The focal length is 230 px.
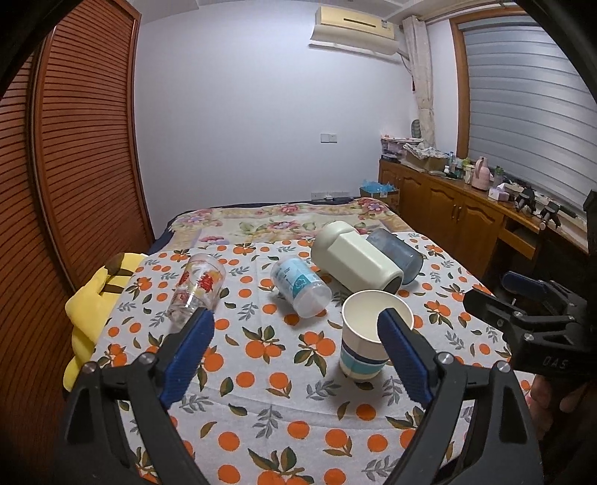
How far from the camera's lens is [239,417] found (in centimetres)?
17.6

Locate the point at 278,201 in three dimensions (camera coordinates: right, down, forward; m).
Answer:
(-0.187, -0.468, 2.268)

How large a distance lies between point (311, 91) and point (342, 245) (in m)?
2.08

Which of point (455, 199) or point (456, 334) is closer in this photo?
point (456, 334)

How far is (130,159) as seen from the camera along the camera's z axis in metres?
0.91

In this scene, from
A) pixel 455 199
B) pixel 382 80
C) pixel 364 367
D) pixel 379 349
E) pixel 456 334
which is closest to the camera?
pixel 379 349

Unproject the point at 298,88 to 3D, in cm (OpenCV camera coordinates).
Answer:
(1.4, -148.5, 176.0)

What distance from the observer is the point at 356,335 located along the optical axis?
0.18m

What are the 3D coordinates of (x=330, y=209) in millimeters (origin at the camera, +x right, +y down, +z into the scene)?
(216, -250, 1457)

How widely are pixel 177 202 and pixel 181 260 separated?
76.53 inches

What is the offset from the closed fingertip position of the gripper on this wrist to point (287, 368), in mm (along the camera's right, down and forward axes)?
(-11, 101, 103)

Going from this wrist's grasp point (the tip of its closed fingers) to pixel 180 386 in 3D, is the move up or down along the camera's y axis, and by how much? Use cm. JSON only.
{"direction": "down", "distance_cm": 1.7}

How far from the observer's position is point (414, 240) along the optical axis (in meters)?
0.51

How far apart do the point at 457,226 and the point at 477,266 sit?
318mm

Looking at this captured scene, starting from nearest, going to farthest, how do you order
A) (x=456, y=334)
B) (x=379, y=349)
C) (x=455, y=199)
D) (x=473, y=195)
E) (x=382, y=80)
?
1. (x=379, y=349)
2. (x=456, y=334)
3. (x=473, y=195)
4. (x=455, y=199)
5. (x=382, y=80)

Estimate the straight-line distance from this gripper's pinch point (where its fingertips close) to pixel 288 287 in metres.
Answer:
0.17

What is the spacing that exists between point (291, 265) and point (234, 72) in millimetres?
2113

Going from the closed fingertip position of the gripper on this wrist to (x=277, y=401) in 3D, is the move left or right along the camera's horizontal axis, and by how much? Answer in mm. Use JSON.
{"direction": "left", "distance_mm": 20}

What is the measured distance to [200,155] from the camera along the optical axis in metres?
1.89

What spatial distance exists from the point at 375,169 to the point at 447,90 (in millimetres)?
1232

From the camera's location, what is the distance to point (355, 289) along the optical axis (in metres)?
0.31

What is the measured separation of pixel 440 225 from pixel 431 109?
123.7 cm

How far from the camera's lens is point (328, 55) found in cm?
162.3

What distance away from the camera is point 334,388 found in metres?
0.21

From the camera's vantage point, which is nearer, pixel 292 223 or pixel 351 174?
pixel 292 223

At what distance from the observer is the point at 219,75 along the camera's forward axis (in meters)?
1.56

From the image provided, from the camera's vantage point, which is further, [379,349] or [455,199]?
[455,199]
